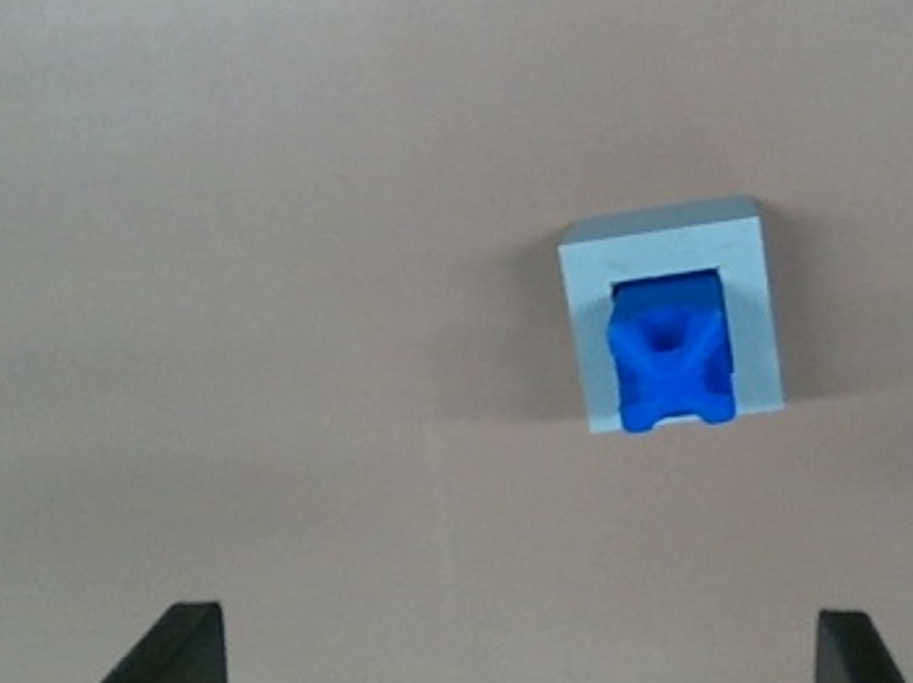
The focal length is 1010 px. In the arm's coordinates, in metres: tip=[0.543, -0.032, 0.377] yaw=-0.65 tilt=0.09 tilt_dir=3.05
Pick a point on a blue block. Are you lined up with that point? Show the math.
Blue block: at (669, 332)
Where the gripper would land: (633, 261)
Gap right in the image ≈ 0.017 m
Gap up in the image ≈ -0.020 m
Image right, in the arm's axes = (cos(yaw), sin(yaw)) = (cos(-0.65), sin(-0.65)) = (0.796, -0.605)
Image up, in the arm's axes = (-sin(yaw), cos(yaw)) = (0.605, 0.796)
Move = gap right × image right + gap up × image up = 0.017 × (0.796, -0.605) + (-0.020) × (0.605, 0.796) = (0.001, -0.026) m
Goal = tip + move = (0.543, -0.032) + (0.001, -0.026) = (0.544, -0.058) m
Length of the move = √(0.001² + (-0.026)²) = 0.026 m
Lined up (within 0.02 m)? 0.026 ≥ 0.02, so no
